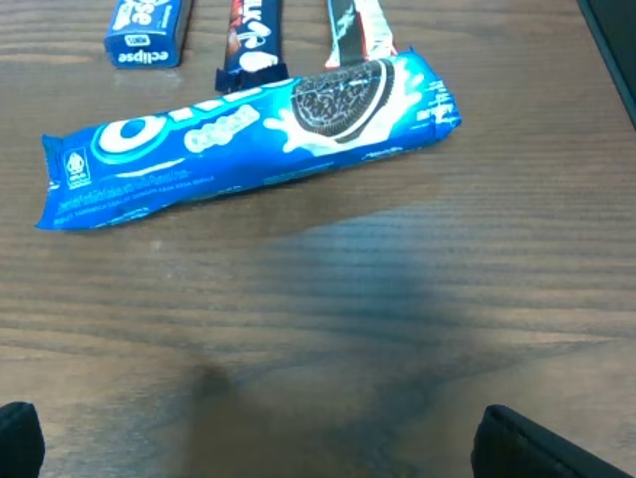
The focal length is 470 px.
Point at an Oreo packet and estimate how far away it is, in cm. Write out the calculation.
Position in the image: (286, 130)
Endpoints: (50, 186), (449, 94)
Size in the image = √((449 - 50)² + (186 - 94)²) = 409 px
True size ≈ 17.0 cm
Distance from the camera = focal length × true size / size in the image = 470 × 17.0 / 409 = 19.5 cm
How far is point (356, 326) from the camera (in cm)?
19.0
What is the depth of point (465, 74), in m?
0.25
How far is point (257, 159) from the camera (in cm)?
19.5
